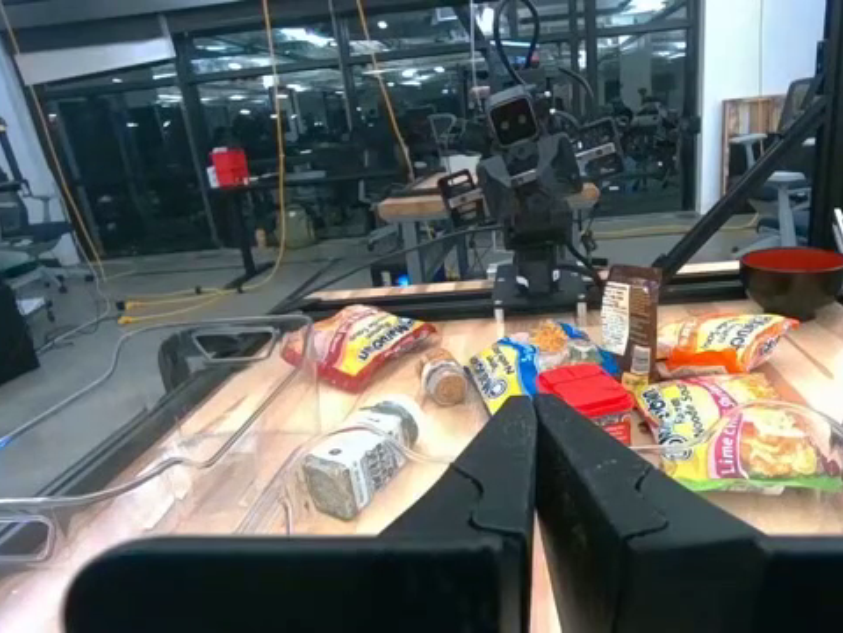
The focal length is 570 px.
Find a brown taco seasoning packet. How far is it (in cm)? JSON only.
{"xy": [629, 306], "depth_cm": 53.6}
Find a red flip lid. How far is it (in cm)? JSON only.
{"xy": [578, 384], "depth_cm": 39.1}
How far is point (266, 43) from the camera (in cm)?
439.6
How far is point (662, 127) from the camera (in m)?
1.892
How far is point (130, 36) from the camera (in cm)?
440.4
